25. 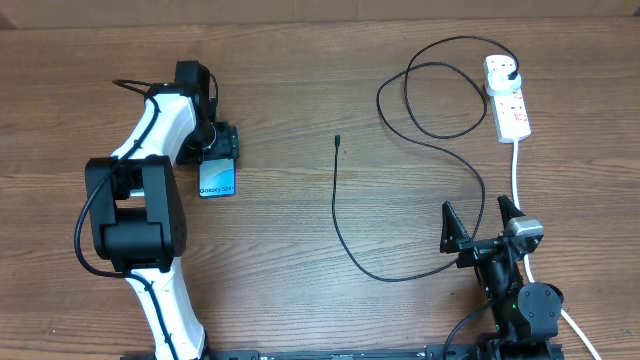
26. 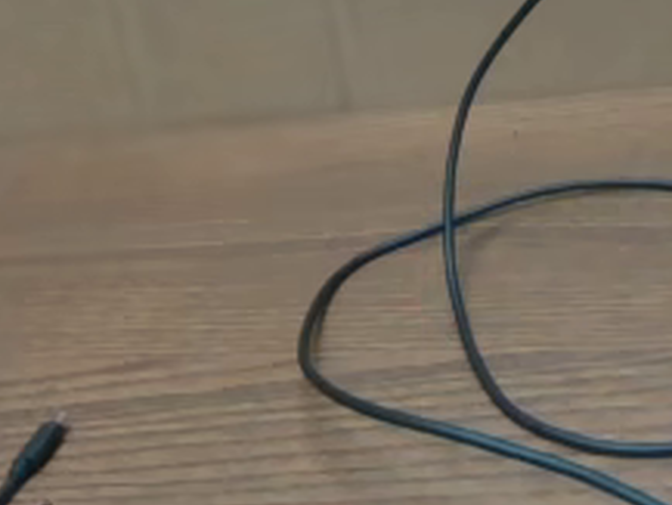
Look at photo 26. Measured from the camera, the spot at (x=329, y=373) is 426 mm away.
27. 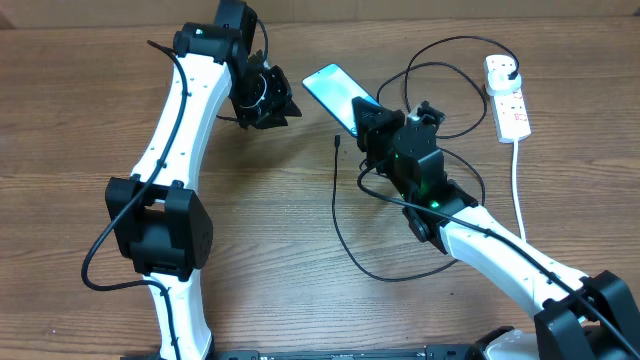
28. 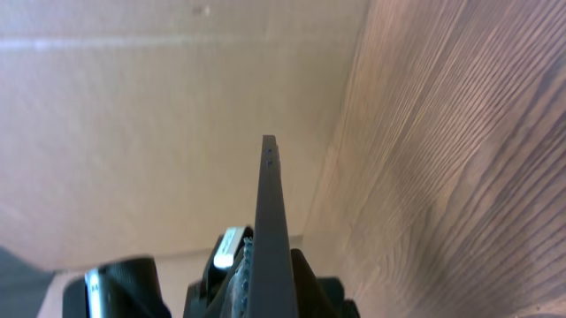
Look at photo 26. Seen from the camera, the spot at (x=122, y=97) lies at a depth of 697 mm.
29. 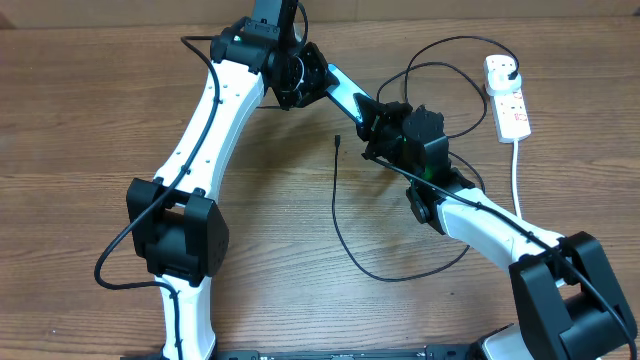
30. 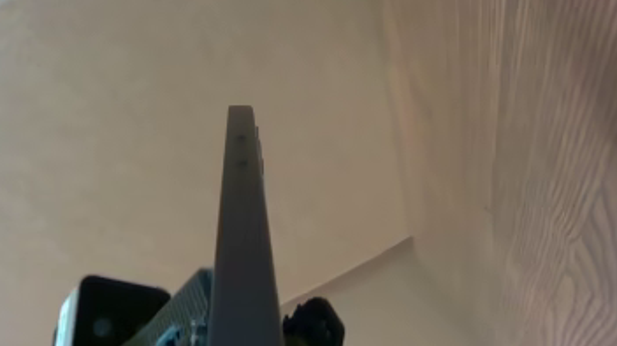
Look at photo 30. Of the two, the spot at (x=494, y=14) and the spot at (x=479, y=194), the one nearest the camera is the spot at (x=494, y=14).
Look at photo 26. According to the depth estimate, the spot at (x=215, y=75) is 672 mm from the camera.
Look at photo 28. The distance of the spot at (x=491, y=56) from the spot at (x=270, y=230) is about 258 mm.
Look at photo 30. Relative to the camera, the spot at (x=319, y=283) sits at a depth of 922 mm.
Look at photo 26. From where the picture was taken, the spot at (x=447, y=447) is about 373 mm away.
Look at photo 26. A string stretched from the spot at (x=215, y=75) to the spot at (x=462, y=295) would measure 291 mm.
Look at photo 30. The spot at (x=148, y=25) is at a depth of 427 mm.
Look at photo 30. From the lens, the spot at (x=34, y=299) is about 617 mm away.
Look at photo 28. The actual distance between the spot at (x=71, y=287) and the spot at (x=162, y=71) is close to 299 mm.
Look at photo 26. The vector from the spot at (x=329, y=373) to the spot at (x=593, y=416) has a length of 111 mm.
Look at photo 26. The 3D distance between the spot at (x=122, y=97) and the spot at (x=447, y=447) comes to 414 mm.
